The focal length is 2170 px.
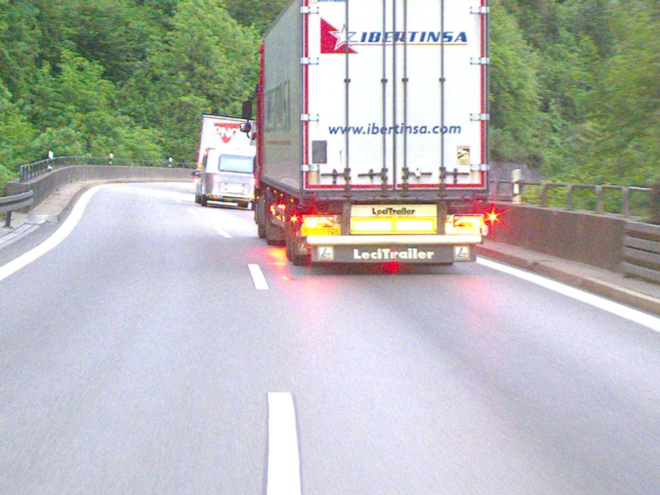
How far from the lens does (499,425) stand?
13.1m

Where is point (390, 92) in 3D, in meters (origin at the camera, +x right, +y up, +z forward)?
(0.79, 2.00, 28.23)

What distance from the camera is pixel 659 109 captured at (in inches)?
2202

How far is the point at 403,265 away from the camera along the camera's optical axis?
28.5 metres

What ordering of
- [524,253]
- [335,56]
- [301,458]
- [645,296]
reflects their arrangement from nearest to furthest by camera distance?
1. [301,458]
2. [645,296]
3. [335,56]
4. [524,253]

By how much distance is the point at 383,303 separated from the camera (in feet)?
78.7

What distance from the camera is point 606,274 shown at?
28.0 meters

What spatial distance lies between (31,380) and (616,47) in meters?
43.6

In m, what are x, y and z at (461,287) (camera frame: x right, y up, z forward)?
(1.65, -0.50, 27.18)

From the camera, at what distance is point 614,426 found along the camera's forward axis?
13127 mm

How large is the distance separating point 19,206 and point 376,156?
16.7m

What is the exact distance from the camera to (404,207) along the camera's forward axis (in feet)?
93.5

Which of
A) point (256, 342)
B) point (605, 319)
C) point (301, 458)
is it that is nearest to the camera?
point (301, 458)

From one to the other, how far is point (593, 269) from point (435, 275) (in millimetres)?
2127

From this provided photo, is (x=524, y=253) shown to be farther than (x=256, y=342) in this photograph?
Yes

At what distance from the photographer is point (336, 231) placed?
2844 cm

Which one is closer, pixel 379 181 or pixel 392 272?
pixel 379 181

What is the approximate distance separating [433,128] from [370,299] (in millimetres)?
4193

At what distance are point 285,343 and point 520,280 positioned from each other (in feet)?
32.3

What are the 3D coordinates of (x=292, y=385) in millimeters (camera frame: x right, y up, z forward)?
(-264, -963, 15341)

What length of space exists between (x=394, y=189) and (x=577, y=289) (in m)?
2.92

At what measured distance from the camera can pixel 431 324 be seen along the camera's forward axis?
21.0 metres
